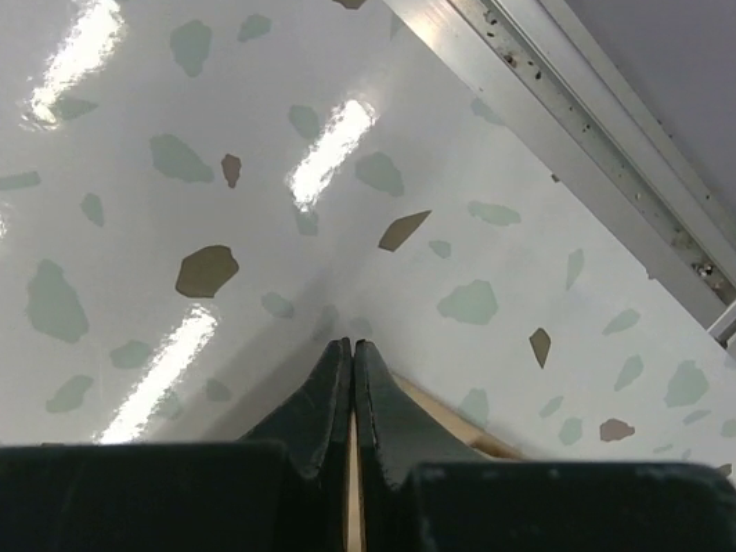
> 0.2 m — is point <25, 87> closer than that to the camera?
yes
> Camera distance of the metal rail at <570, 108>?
0.195 m
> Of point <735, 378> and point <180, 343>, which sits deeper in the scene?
point <735, 378>
